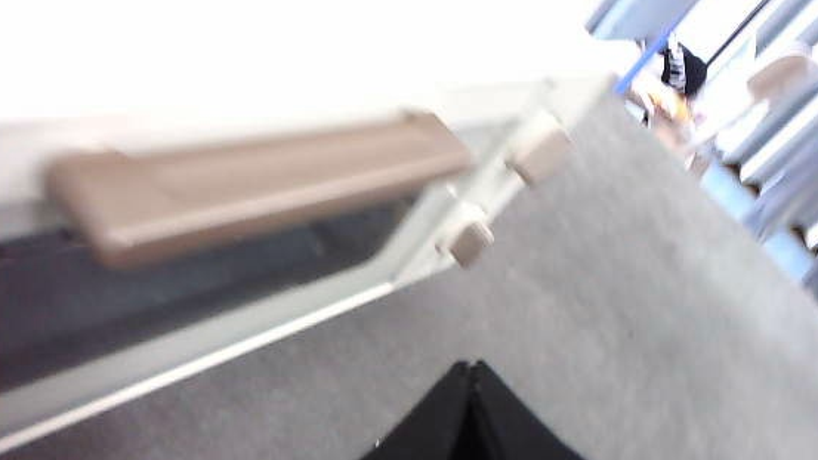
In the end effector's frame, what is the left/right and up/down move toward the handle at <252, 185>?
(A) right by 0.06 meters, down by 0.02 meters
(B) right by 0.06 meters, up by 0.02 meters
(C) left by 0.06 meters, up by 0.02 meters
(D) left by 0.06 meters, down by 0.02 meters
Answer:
(C) left by 0.06 meters, up by 0.02 meters
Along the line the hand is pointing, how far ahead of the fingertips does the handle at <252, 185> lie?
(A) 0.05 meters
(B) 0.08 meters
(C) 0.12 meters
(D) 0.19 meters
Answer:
(B) 0.08 meters
